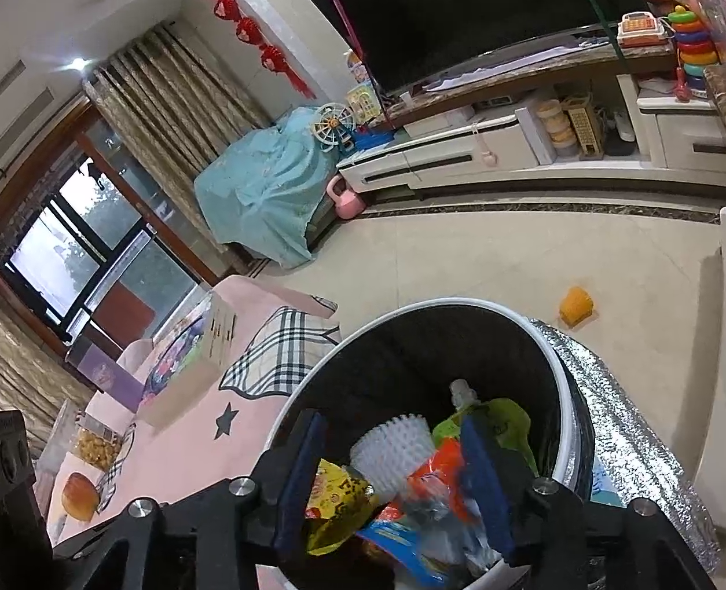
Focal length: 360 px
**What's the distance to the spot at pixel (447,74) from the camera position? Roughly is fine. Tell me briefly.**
It's about 1.2 metres away.

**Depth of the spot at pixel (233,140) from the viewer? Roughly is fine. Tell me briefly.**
Around 2.5 metres.

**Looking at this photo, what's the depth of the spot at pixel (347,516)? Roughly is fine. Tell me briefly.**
Roughly 0.2 metres from the viewpoint.

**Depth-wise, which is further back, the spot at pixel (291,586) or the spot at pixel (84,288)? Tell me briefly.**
The spot at pixel (84,288) is the farther one.

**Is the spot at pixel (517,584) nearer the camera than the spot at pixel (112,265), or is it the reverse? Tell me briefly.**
The spot at pixel (517,584) is closest.

